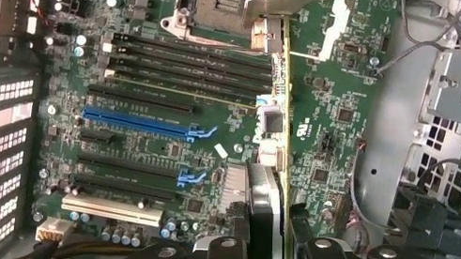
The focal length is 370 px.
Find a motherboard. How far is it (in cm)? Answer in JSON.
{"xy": [176, 86], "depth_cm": 31.6}
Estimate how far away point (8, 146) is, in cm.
28.7
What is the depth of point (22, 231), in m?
0.330
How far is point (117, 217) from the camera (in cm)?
32.1
